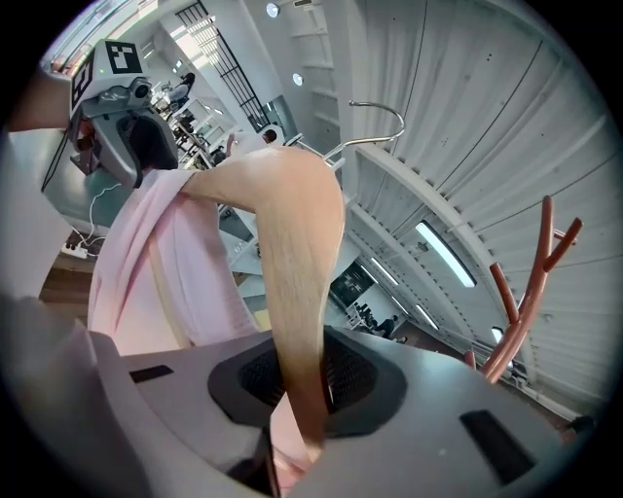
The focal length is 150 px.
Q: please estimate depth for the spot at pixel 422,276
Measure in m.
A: Roughly 2.95 meters.
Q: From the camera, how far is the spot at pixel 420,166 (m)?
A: It's 1.37 meters away.
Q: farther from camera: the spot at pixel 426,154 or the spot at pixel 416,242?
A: It's the spot at pixel 416,242.
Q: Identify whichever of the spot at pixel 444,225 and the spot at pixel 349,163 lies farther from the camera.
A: Farther: the spot at pixel 349,163
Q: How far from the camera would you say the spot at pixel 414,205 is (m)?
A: Depth: 1.93 meters.
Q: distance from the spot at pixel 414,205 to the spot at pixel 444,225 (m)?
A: Roughly 0.53 meters.
